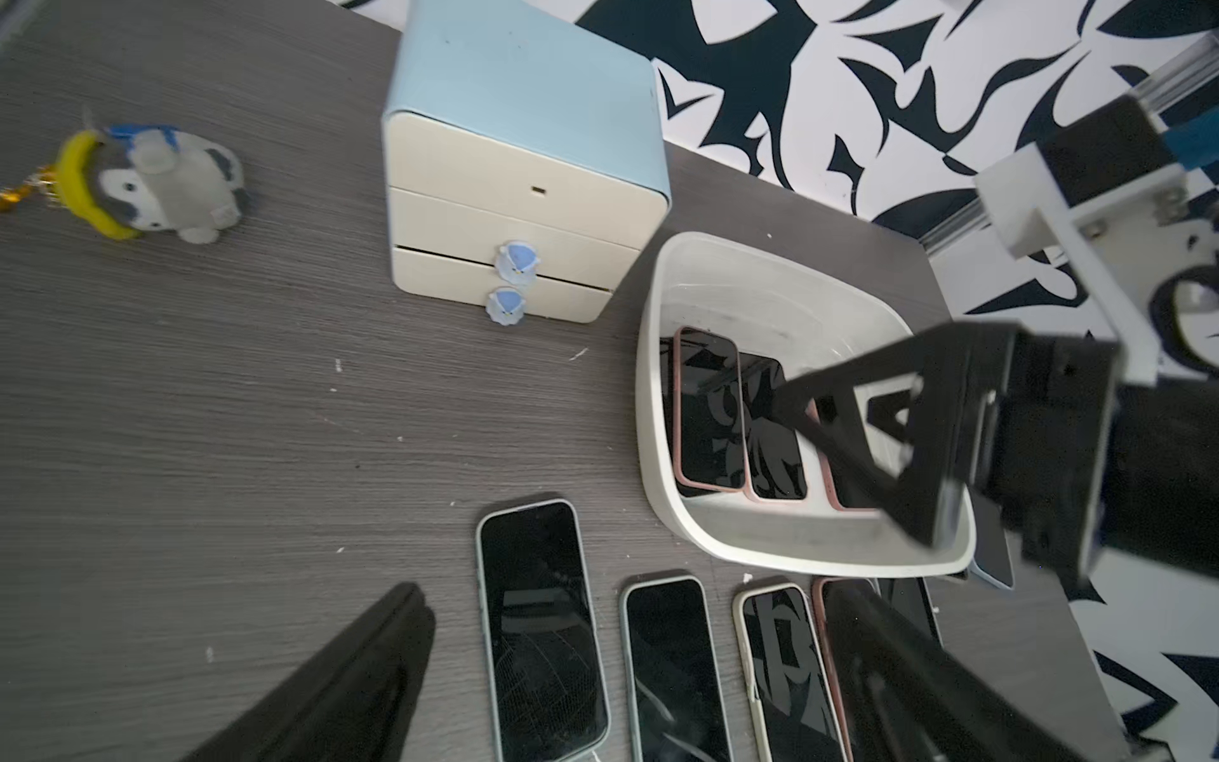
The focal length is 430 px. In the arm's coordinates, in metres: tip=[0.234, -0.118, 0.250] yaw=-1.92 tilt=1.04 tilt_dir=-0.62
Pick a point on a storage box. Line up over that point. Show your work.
Storage box: pixel (522, 117)
Where the gripper would land: (475, 618)
Error right in the picture ≈ -0.033 m (measured parallel to the ground, though from here the point appears right of the landing spot)
Error up in the picture ≈ 0.238 m
Picture right, in the arm's axes = (cos(yaw), sin(yaw)) = (cos(-1.92), sin(-1.92)) = (-0.342, -0.940)
Picture up, in the arm's axes = (-sin(yaw), cos(yaw)) = (0.940, -0.342)
Move = error right × picture right + error up × picture up = -0.033 × (-0.342, -0.940) + 0.238 × (0.940, -0.342) = (0.235, -0.050) m
Goal = tip + move = (0.234, -0.118) + (0.235, -0.050) = (0.469, -0.168) m
Length of the move = √(0.235² + (-0.050)²) = 0.240 m
Lined up before moving (within 0.02 m)? 0.240 ≥ 0.02, so no
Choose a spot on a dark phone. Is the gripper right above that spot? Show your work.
Dark phone: pixel (708, 427)
Where the gripper would land: (475, 618)
Error right in the picture ≈ 0.184 m
Error up in the picture ≈ 0.147 m
Picture right, in the arm's axes = (cos(yaw), sin(yaw)) = (cos(-1.92), sin(-1.92)) = (-0.342, -0.940)
Picture up, in the arm's axes = (-sin(yaw), cos(yaw)) = (0.940, -0.342)
Move = error right × picture right + error up × picture up = 0.184 × (-0.342, -0.940) + 0.147 × (0.940, -0.342) = (0.075, -0.223) m
Goal = tip + move = (0.234, -0.118) + (0.075, -0.223) = (0.309, -0.341) m
Length of the move = √(0.075² + (-0.223)²) = 0.235 m
Lined up (within 0.02 m)? 0.235 ≥ 0.02, so no
